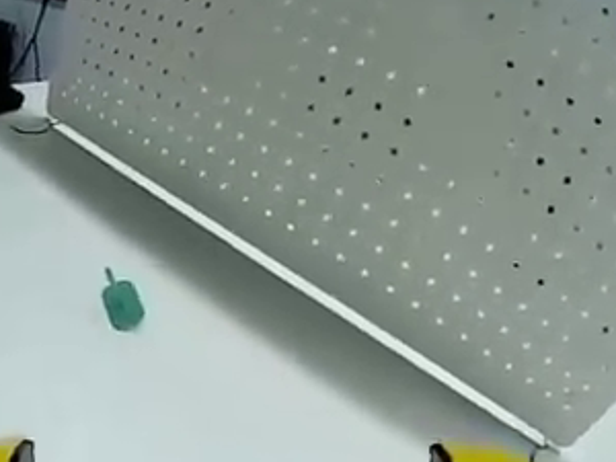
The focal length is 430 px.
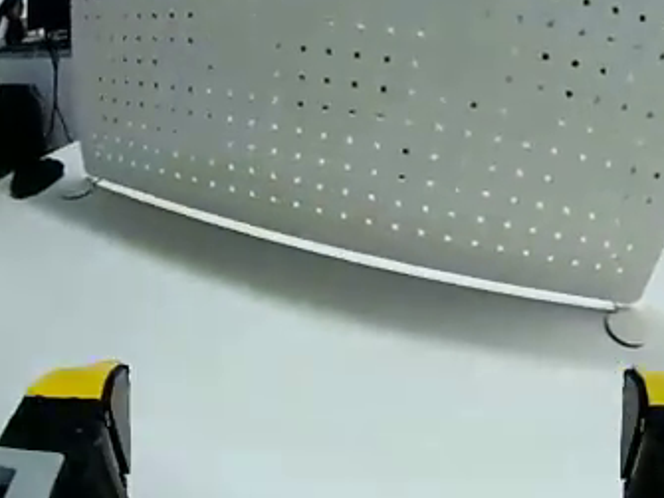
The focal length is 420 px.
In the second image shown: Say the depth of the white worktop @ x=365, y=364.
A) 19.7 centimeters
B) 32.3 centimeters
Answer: B) 32.3 centimeters
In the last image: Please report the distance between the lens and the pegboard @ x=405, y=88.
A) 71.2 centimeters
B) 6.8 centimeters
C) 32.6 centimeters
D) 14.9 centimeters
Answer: C) 32.6 centimeters
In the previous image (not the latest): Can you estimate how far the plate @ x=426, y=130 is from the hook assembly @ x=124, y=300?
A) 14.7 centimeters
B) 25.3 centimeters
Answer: B) 25.3 centimeters
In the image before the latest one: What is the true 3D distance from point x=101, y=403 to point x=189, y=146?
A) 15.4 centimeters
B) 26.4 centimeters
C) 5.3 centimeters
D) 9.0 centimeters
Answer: B) 26.4 centimeters
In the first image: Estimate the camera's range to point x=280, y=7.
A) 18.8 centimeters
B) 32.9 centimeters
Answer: B) 32.9 centimeters
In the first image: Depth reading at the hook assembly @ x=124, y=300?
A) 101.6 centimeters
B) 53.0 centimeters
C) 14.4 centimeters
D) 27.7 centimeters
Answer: D) 27.7 centimeters
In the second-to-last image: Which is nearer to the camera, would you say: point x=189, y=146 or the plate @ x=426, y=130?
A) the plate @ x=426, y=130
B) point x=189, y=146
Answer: A) the plate @ x=426, y=130
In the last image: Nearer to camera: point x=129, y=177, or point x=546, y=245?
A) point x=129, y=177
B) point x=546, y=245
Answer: B) point x=546, y=245
